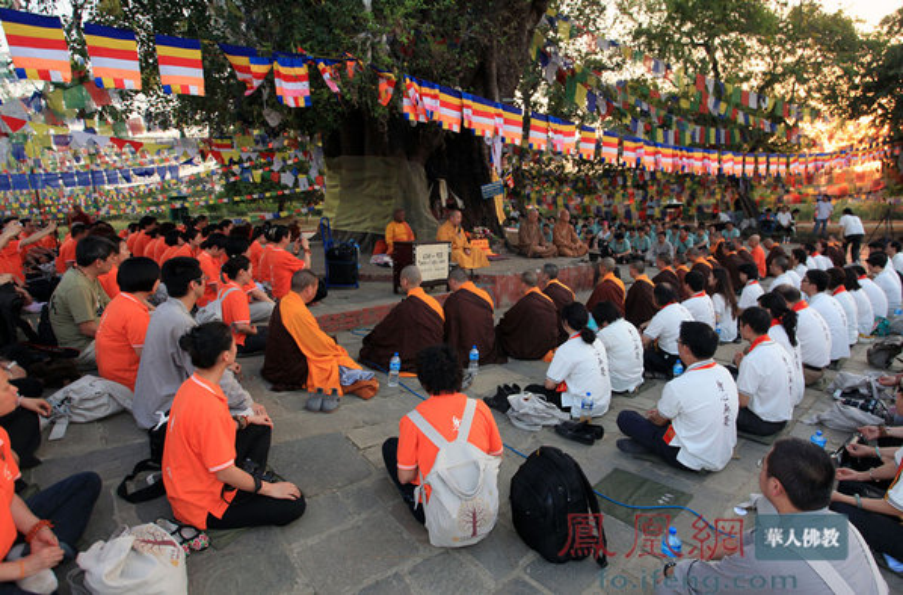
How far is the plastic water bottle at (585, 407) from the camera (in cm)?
433.2
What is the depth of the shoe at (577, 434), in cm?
414.8
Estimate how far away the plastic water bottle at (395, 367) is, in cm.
528.5
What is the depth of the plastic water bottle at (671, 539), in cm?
276.4
